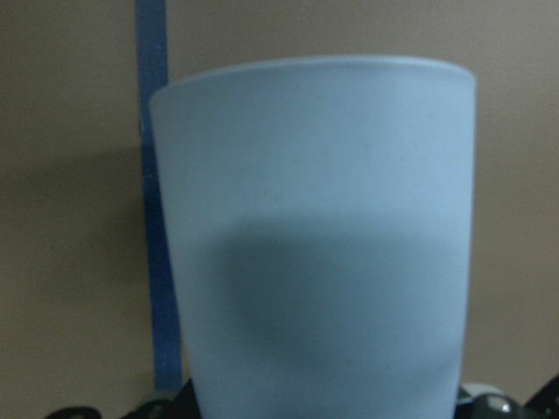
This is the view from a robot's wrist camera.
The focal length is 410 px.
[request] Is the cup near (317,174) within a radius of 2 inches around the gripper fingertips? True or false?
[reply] False.
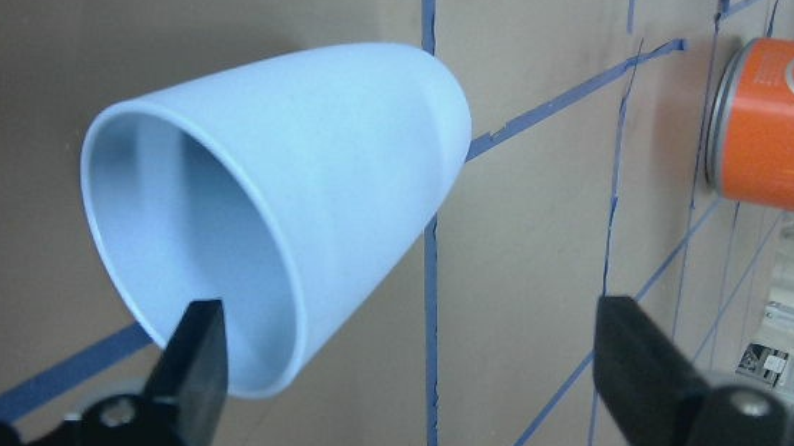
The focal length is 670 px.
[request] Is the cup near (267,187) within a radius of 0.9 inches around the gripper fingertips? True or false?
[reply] False.
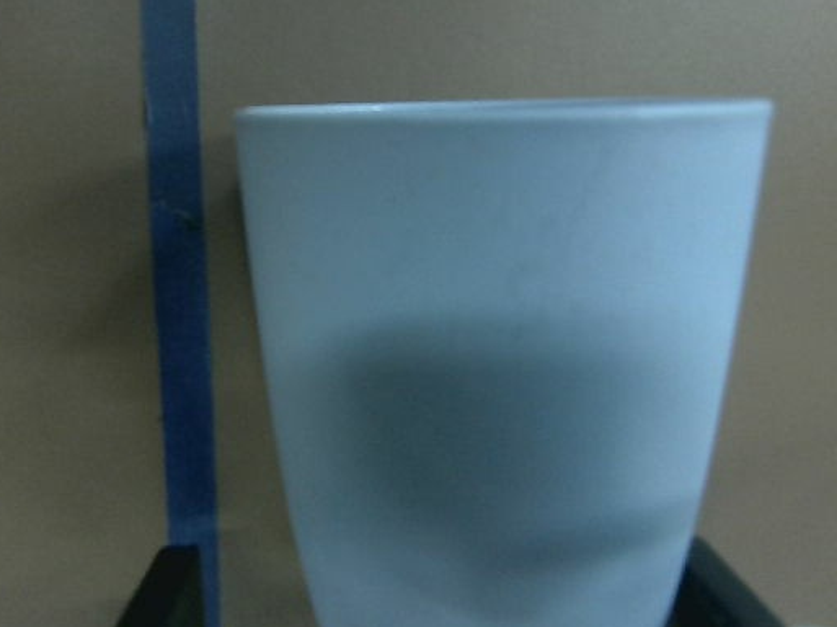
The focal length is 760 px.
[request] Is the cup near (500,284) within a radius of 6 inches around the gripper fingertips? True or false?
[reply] True.
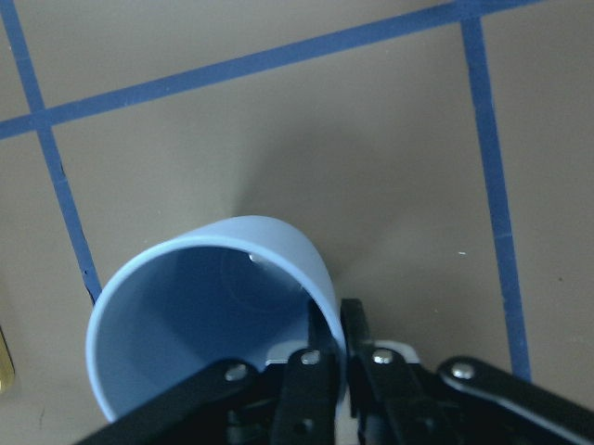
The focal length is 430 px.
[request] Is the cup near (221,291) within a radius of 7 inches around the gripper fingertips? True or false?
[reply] True.
